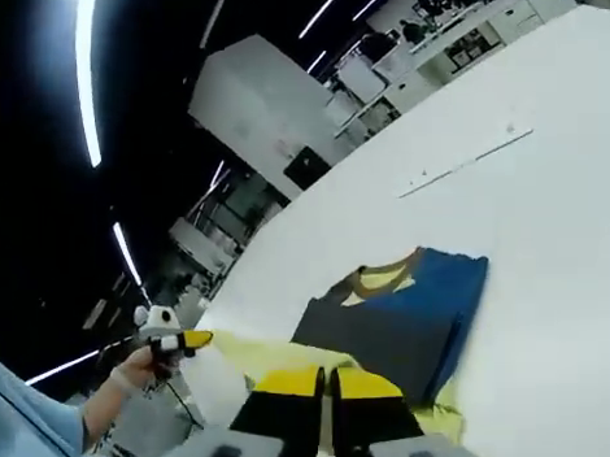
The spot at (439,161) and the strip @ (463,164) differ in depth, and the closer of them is the strip @ (463,164).
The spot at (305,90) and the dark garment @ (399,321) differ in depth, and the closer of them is the dark garment @ (399,321).
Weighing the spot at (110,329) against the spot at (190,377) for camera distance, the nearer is the spot at (190,377).
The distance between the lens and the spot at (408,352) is 234 mm.
